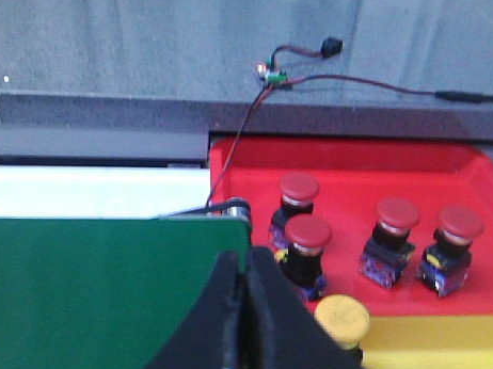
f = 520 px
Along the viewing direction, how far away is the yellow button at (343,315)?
Approximately 356 mm
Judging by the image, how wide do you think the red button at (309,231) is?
Approximately 36 mm
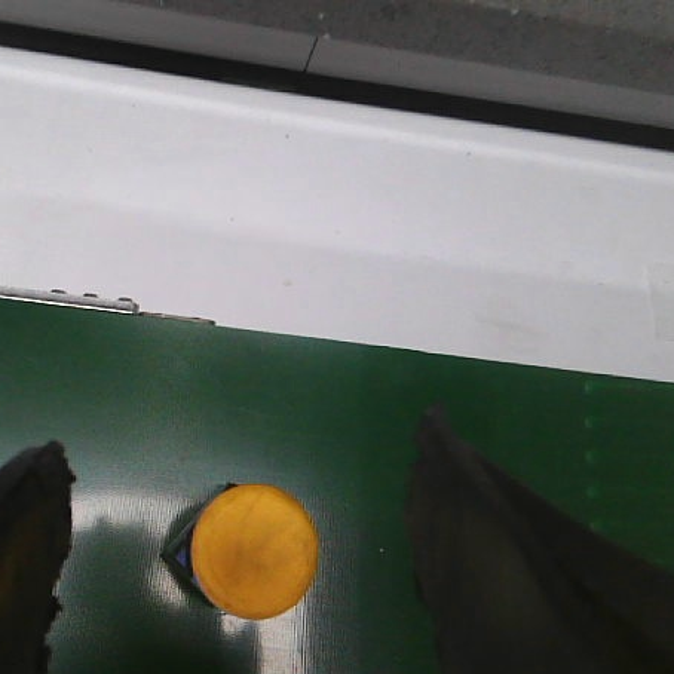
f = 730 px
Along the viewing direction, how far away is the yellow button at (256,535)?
Approximately 184 mm
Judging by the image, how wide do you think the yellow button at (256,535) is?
Approximately 32 mm
